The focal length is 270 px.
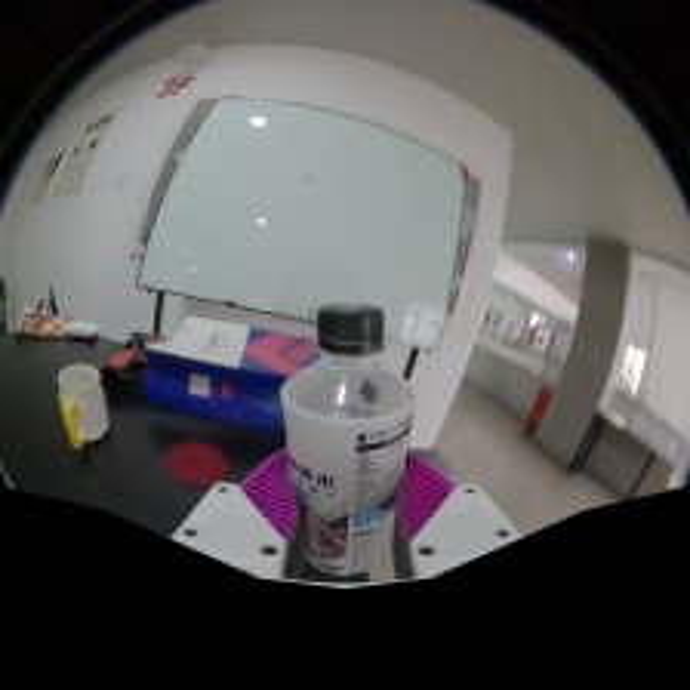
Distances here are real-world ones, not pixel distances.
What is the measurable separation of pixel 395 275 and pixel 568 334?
3.574 meters

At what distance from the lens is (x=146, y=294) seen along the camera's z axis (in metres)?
1.155

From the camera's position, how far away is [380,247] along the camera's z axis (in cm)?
96.2

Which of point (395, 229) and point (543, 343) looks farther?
point (543, 343)

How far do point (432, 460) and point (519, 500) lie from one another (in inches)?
33.04

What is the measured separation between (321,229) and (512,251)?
4.418 meters

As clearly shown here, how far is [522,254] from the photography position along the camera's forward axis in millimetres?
3605

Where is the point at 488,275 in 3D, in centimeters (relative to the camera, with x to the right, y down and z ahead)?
(93.7, -44.9, 155.4)

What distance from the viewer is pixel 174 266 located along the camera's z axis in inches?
31.01

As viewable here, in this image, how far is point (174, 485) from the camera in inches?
9.74

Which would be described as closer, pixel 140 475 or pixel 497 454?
pixel 140 475

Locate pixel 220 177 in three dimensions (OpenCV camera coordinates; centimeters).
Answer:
(-46.0, -61.4, 76.7)

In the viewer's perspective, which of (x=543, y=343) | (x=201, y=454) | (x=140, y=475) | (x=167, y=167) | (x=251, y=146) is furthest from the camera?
(x=543, y=343)

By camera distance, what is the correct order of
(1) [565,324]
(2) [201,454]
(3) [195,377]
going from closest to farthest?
(2) [201,454]
(3) [195,377]
(1) [565,324]

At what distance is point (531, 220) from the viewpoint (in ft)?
9.647

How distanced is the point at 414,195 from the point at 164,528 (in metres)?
1.217

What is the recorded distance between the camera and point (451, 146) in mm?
1227

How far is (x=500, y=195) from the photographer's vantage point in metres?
1.410

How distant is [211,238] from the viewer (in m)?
0.807

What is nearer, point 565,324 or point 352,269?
point 352,269

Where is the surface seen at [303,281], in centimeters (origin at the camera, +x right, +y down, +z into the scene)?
(-14.6, -21.7, 91.5)

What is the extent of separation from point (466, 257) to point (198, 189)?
1.467 m

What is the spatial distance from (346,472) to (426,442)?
1996 mm
